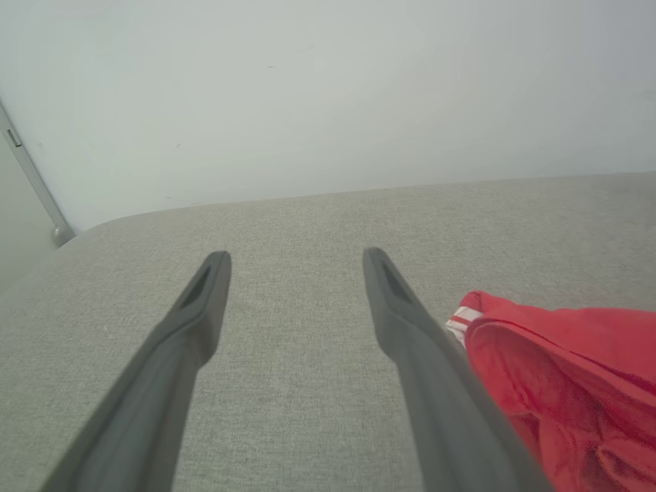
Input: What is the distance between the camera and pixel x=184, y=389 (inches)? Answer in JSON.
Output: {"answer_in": 2.8}
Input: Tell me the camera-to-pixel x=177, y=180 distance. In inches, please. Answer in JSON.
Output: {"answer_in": 27.9}
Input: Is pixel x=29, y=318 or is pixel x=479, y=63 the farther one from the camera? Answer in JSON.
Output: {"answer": "pixel x=479, y=63"}
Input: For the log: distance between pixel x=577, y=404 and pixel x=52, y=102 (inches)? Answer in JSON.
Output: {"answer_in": 35.4}
